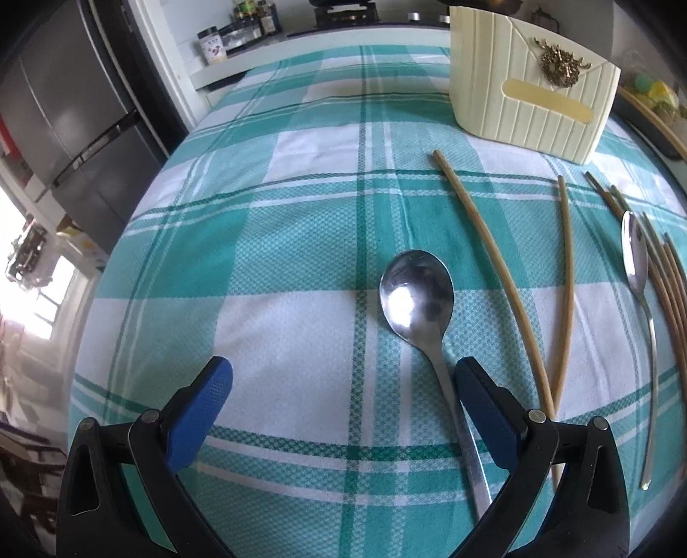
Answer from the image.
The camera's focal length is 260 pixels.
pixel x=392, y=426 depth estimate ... 0.10 m
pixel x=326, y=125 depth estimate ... 0.23 m
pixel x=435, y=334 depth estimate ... 0.12 m
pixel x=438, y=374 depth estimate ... 0.11 m
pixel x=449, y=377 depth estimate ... 0.11 m
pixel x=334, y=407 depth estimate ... 0.11 m
